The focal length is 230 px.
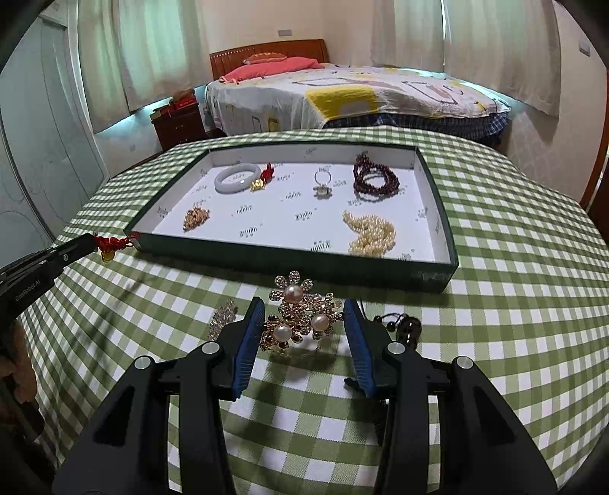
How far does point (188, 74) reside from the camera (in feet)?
5.428

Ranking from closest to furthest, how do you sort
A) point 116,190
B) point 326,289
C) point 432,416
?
1. point 432,416
2. point 326,289
3. point 116,190

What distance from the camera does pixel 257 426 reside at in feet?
0.361

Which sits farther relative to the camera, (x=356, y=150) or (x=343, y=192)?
(x=356, y=150)

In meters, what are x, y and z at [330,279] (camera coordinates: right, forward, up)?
(0.020, 0.180, -0.027)

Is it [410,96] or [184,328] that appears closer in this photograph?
[184,328]

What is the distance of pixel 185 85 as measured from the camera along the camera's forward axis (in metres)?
1.713

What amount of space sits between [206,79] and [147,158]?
3.465 feet

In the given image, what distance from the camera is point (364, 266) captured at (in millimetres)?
158

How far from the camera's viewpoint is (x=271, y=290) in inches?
7.25

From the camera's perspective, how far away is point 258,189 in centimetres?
29.3

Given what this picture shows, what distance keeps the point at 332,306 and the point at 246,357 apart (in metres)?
0.061

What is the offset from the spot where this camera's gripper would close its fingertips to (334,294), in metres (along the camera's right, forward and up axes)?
(0.022, 0.046, -0.001)

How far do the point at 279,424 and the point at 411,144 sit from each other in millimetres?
490

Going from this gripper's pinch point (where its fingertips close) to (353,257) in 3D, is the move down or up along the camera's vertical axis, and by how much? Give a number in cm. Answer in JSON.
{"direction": "up", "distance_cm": 2.8}

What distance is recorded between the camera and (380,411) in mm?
107

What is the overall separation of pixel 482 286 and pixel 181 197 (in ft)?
1.258

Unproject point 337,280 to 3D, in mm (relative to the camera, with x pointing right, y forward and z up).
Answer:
(25, 179, -27)

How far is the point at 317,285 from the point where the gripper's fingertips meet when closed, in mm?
55

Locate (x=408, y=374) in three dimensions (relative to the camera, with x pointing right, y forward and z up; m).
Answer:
(0.033, 0.060, -0.041)

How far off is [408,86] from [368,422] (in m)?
1.047

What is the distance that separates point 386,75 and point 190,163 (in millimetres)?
1200

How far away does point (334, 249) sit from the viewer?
0.207 meters

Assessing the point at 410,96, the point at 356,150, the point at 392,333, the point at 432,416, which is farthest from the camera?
the point at 410,96

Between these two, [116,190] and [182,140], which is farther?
[182,140]

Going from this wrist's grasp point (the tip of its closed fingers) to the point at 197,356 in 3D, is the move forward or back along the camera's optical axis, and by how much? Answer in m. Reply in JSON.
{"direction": "back", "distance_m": 0.061}

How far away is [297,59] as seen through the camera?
1756mm
